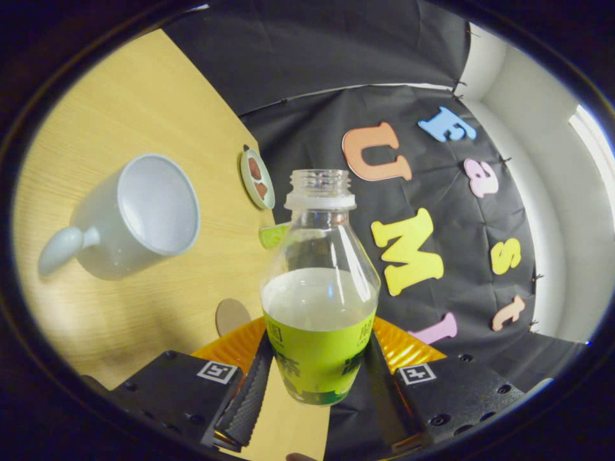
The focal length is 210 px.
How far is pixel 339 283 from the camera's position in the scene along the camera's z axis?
9.0cm

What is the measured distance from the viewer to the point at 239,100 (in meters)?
0.718

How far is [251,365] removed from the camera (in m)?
0.079

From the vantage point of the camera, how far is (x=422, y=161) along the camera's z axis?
76.9cm

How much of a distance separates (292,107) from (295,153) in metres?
0.303

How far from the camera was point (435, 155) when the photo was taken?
2.515ft

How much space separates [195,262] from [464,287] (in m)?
0.990

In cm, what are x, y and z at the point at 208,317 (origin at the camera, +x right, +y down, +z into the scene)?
(-14.5, 14.2, 24.7)

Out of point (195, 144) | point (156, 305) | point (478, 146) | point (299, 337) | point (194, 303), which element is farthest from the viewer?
point (478, 146)

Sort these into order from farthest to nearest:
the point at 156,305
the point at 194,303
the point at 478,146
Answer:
1. the point at 478,146
2. the point at 194,303
3. the point at 156,305

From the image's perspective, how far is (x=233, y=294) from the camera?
1.119ft

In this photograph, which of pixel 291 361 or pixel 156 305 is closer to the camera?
pixel 291 361

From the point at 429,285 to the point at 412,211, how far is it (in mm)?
359

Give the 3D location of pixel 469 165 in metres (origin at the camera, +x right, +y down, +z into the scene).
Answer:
(0.801, -0.385, 0.744)

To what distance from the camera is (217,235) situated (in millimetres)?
369

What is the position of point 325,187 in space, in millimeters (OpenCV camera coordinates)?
(8, -23, 96)

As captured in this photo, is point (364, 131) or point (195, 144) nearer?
point (195, 144)

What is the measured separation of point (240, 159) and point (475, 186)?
3.423 ft

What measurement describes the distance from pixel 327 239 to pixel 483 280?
3.460 ft

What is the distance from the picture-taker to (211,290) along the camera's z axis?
0.286 metres

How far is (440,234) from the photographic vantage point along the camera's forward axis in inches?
29.04

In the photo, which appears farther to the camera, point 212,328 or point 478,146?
point 478,146

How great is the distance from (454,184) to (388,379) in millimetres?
990
